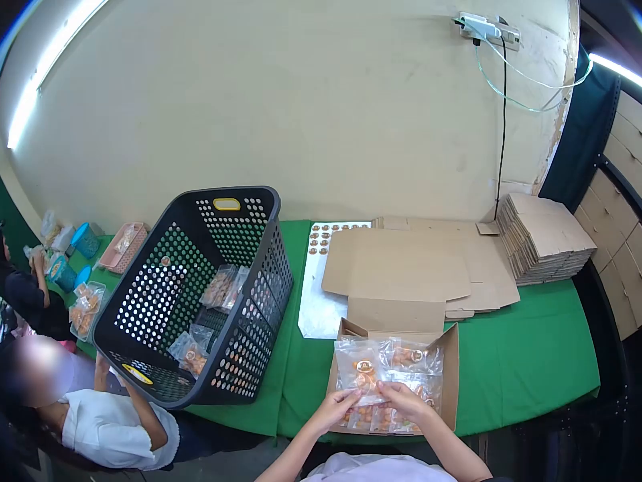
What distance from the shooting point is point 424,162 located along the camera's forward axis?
2.490 ft

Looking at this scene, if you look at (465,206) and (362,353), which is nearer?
(362,353)

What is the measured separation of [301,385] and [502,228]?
948 mm

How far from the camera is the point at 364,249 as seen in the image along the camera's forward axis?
860mm

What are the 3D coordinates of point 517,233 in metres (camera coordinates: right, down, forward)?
(0.733, -0.033, 0.704)

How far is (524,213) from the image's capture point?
0.703 m

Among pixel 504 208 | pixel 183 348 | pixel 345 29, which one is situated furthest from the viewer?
pixel 504 208

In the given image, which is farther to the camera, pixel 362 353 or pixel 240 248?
pixel 240 248

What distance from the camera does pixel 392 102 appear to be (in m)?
0.623

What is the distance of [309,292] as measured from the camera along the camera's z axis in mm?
818

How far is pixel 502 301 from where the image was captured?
63.2cm

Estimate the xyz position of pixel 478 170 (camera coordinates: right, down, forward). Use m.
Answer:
(0.564, -0.256, 0.729)

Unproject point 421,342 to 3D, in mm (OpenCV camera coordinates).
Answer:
(289, 295, 628)

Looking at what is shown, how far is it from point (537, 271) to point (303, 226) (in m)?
0.957

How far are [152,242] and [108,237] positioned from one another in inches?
51.74

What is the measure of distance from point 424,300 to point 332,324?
0.956ft

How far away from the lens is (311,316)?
75.1cm

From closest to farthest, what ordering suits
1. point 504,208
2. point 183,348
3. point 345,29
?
point 345,29, point 183,348, point 504,208

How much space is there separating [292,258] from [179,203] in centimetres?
45.6

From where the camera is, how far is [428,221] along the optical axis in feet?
3.013

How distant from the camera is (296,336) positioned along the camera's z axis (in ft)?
2.320

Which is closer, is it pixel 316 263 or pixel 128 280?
pixel 128 280

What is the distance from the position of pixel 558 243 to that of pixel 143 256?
4.600ft
